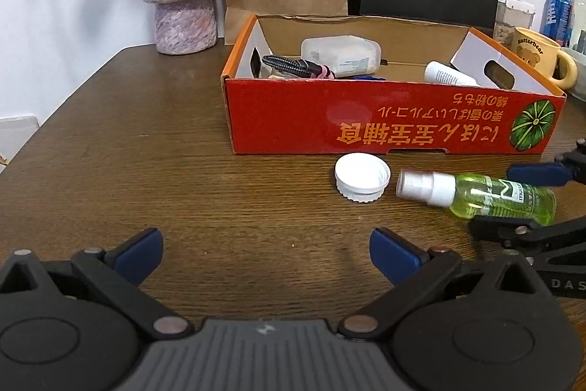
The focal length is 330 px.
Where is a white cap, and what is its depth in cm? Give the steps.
Pixel: (362, 176)
Opposite edges: (334, 172), (389, 183)
Size in the image = √((389 − 334)² + (183 − 172)²) = 56 px
Real size ≈ 4.1 cm
Distance = focal length × real size ÷ size in the image = 330 × 4.1 ÷ 56 = 24.2 cm
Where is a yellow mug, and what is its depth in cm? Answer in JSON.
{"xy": [537, 58], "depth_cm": 38.7}
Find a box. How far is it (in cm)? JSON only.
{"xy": [355, 120], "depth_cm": 25.0}
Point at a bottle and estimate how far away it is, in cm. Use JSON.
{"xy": [481, 195], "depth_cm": 18.4}
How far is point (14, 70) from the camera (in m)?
0.65
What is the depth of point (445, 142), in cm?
25.8
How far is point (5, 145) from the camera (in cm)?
78.0
